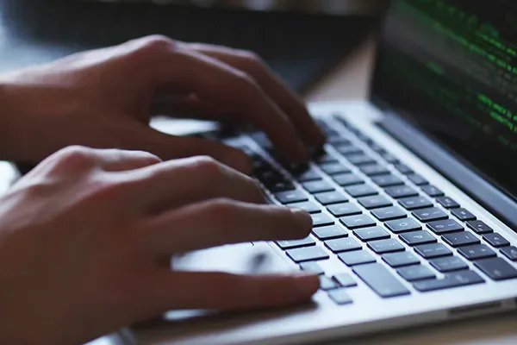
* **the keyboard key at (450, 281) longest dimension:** 34 millimeters
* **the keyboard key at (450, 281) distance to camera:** 581 millimeters
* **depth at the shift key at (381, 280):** 581 millimeters
